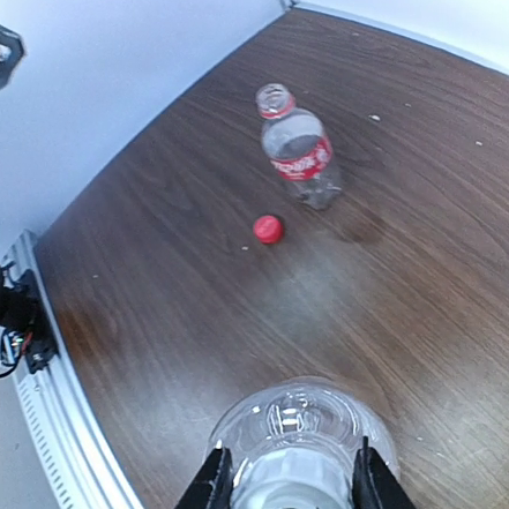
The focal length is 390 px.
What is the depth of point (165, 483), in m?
0.36
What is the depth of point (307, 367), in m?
0.37
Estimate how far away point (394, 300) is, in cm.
37.0
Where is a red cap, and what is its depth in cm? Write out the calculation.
Pixel: (269, 227)
Edges: (258, 219), (278, 239)
Size in the image = sqrt((278 - 258)^2 + (239 - 219)^2) = 28 px
Actual size: about 3.4 cm
Distance from the camera = focal length * actual size / size in the image = 390 * 3.4 / 28 = 47.4 cm
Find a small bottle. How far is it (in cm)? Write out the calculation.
Pixel: (297, 146)
Edges: (272, 161), (323, 130)
Size in the image = sqrt((323 - 272)^2 + (161 - 130)^2) = 60 px
Actual size: about 5.8 cm
Distance from the camera = focal length * actual size / size in the image = 390 * 5.8 / 60 = 37.7 cm
